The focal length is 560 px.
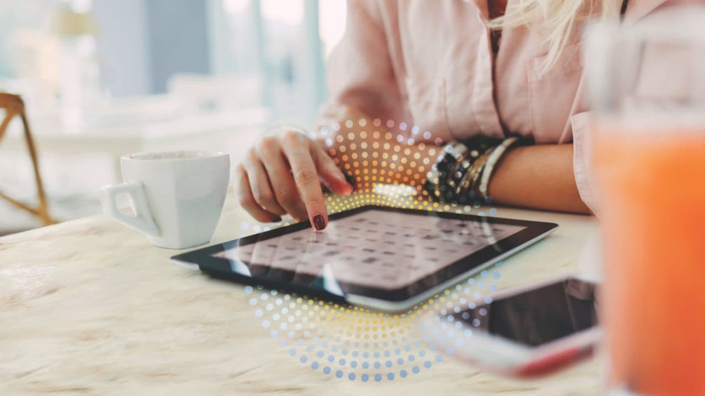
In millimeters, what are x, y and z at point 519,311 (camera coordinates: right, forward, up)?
(86, 290, -59)

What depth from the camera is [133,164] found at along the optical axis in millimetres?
505

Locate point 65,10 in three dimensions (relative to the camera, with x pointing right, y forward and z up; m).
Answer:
(-1.82, 3.55, 1.19)

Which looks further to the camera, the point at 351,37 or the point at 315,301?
the point at 351,37

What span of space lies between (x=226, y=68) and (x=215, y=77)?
160 mm

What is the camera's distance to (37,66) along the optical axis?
4543 millimetres

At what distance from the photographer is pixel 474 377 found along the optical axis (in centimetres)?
28

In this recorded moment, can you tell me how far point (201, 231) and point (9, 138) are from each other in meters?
2.06

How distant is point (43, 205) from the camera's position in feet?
3.82

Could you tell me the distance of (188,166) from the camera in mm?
502

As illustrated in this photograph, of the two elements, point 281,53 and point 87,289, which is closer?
point 87,289

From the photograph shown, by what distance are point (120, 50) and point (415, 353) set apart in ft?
16.8

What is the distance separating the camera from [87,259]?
1.63 ft

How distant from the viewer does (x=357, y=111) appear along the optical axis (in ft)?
3.12

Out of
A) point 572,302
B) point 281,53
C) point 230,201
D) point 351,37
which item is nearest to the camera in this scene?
point 572,302

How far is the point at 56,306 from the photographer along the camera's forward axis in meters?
0.39

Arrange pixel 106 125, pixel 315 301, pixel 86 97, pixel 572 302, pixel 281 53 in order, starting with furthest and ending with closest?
pixel 281 53
pixel 86 97
pixel 106 125
pixel 315 301
pixel 572 302

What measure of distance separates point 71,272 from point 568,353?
395 mm

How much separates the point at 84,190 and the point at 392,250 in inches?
139

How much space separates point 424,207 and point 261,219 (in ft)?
0.63

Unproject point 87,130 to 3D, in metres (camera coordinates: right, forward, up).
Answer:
(-1.06, 2.23, 0.27)

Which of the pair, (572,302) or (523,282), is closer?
(572,302)

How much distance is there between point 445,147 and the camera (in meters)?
0.77
